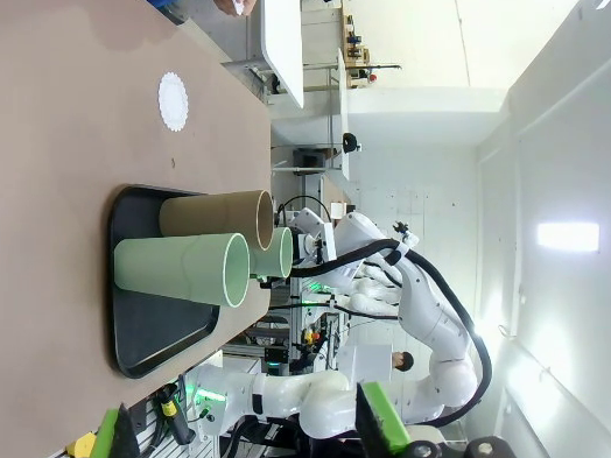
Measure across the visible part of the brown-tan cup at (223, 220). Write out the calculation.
True span ≈ 16.4 cm
Edge pixels: (159, 220), (272, 220)
Span in pixels = 272 - 159 = 113 px
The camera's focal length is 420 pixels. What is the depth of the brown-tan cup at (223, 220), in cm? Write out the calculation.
Depth = focal length * true span / span in pixels = 420 * 16.4 / 113 = 61.0 cm
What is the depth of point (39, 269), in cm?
38.7
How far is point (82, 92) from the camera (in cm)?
41.9
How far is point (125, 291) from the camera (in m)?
0.534
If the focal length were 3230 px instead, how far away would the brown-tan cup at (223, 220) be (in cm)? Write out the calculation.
Depth = focal length * true span / span in pixels = 3230 * 16.4 / 113 = 468.8 cm
